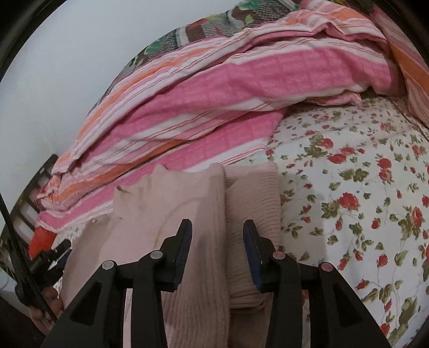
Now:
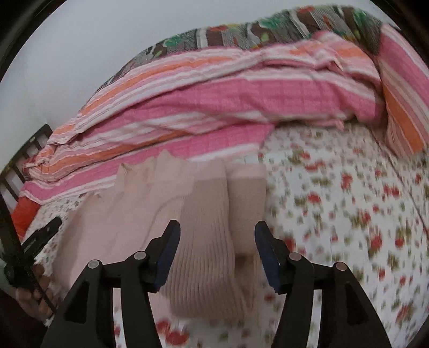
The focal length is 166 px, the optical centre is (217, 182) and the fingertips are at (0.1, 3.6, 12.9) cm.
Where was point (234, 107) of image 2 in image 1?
[226, 98]
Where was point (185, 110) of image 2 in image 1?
[171, 114]
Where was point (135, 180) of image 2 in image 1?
[131, 201]
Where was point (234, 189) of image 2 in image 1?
[236, 198]
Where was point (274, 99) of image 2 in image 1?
[272, 79]
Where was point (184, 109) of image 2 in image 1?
[170, 113]
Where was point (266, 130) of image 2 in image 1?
[272, 120]
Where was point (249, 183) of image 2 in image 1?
[254, 187]
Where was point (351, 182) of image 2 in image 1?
[389, 167]
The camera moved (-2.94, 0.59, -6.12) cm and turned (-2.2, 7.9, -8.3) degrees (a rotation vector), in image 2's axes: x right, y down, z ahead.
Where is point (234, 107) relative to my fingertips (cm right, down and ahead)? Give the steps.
Match in image 1: (226, 98)
Lens distortion: small
Corrected for the turn = (226, 98) rotated by (2.2, -7.9, 8.3) degrees = (216, 91)
Disparity in x = 216 - 234 = -18 px
Pixels from centre = 216 - 217 = -1 px
Depth = (focal length * move right - pixels from centre * move ahead) / disparity = (166 * (-2.94) - (-1) * (-6.12)) / (-18) = (-488.04 - 6.12) / (-18) = -494.16 / (-18) = 27.5 cm
Right of the camera ~ 2.9 cm
Down from the camera ~ -13.4 cm
Offset = (right, down, depth) - fingertips = (2.9, -13.4, 27.5) - (0.1, 3.6, 12.9) = (2.8, -17.0, 14.6) cm
Would the fingertips close on that exact spot? no
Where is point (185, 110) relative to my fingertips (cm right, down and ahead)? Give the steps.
Match in image 1: (171, 114)
Lens distortion: small
Corrected for the turn = (171, 114) rotated by (2.2, -7.9, 8.3) degrees = (156, 95)
Disparity in x = 156 - 185 = -29 px
Pixels from centre = 156 - 217 = -61 px
Depth = (focal length * move right - pixels from centre * move ahead) / disparity = (166 * (-2.94) - (-61) * (-6.12)) / (-29) = (-488.04 - 373.32) / (-29) = -861.36 / (-29) = 29.7 cm
Right of the camera ~ -6.2 cm
Down from the camera ~ -14.1 cm
Offset = (right, down, depth) - fingertips = (-6.2, -14.1, 29.7) - (0.1, 3.6, 12.9) = (-6.3, -17.7, 16.8) cm
Would the fingertips close on that exact spot? no
